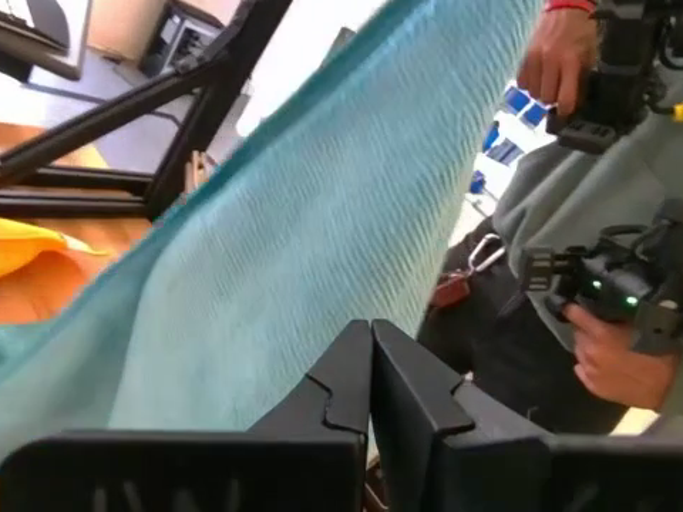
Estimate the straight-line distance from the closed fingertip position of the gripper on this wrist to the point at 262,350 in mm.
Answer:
47

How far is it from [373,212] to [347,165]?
0.02 metres

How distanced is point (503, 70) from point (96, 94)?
279.3 cm

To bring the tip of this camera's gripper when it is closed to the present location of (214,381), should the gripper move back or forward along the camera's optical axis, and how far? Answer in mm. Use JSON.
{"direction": "forward", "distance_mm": 44}

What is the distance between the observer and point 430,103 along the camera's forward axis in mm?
128

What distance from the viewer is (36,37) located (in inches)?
23.76

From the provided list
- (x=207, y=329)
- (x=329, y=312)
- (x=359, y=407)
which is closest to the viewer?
(x=359, y=407)

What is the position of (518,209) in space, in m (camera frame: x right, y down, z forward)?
(0.276, -0.072, 0.727)

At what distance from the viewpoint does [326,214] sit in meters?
0.14

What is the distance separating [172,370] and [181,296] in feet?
0.09

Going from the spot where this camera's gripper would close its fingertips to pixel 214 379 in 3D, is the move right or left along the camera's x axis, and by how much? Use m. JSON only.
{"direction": "left", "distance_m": 0.050}

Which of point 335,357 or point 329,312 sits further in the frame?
point 329,312

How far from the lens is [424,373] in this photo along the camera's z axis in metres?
0.07

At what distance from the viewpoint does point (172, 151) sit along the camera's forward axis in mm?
549

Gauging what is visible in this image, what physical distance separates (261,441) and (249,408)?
0.377 feet

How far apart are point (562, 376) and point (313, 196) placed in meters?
0.66

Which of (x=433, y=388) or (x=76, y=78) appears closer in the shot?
(x=433, y=388)

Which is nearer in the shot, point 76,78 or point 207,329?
point 207,329

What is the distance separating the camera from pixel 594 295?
513mm

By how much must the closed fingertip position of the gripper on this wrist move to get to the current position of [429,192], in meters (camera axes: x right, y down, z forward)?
(0.017, -0.037, 0.015)

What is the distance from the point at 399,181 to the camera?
12.8 cm

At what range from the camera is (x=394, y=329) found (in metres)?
0.10

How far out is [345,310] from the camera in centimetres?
12.9

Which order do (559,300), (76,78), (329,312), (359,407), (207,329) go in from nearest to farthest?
(359,407) < (329,312) < (207,329) < (559,300) < (76,78)

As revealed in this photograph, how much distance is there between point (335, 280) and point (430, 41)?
0.237ft

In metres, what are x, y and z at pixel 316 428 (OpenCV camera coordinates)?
(-0.003, 0.022, 0.058)

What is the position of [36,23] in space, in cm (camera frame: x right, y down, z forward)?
(-42.1, -32.1, 61.8)
